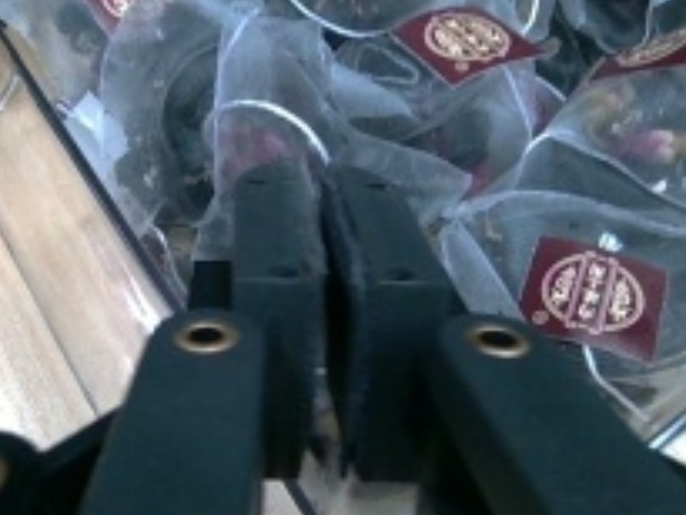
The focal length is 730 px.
In this picture, how far from the camera is pixel <232, 68>? -> Pixel <232, 68> sits about 118 mm away.
How far off is the pyramid tea bags seen at <583, 118> from whoever took this picture? -> Maybe 134 mm.
Camera-to-pixel <493, 188> range? -> Looks like 136 mm.
which one closer to camera, pixel <644, 255> or pixel <604, 8>? -> Should be pixel <644, 255>.
At what distance from the camera does pixel <650, 312> appear? -> Pixel <650, 312> sits about 119 mm away.
The pyramid tea bags seen at <583, 118> and pixel <185, 28>: distance? -> Around 75 mm, point to point.
How far off is pixel <35, 75> from whoever took this picture? -> Maybe 133 mm.
